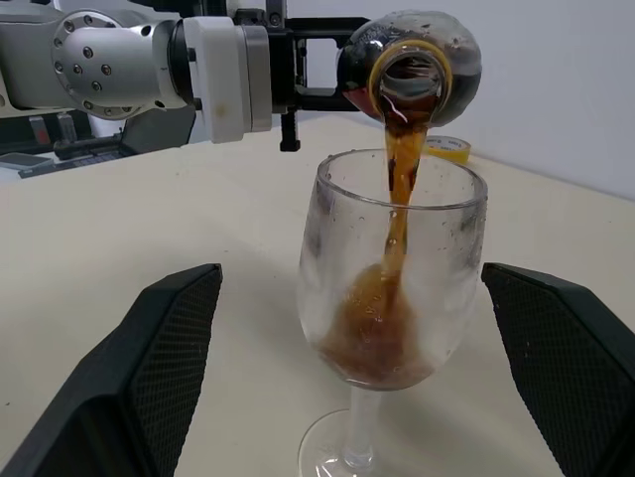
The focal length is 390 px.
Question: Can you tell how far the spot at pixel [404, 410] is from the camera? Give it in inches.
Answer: 10.4 inches.

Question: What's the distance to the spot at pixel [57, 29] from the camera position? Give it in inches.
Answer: 8.2 inches.

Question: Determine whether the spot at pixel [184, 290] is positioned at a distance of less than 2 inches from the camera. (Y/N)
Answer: N.

